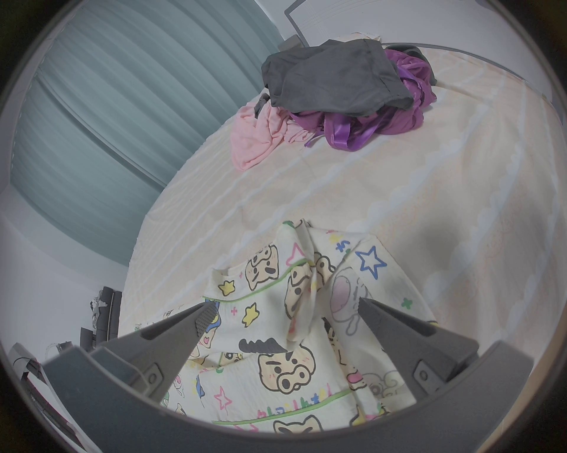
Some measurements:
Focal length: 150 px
**Depth to pixel (253, 131), please.
A. 46.3 cm
B. 121.7 cm
C. 28.5 cm
D. 75.0 cm**
C

**Depth to pixel (253, 173), please.
A. 27.8 cm
B. 13.1 cm
C. 59.1 cm**
A

**Depth to pixel (358, 195), please.
A. 2.5 cm
B. 4.5 cm
C. 8.1 cm
D. 14.5 cm**
D

**Depth to pixel (187, 141), please.
A. 108.1 cm
B. 160.5 cm
C. 238.5 cm
D. 354.2 cm**
A

**Depth to pixel (209, 121), please.
A. 73.5 cm
B. 104.7 cm**
B

**Depth to pixel (309, 234), please.
A. 7.9 cm
B. 15.0 cm
C. 28.5 cm**
B

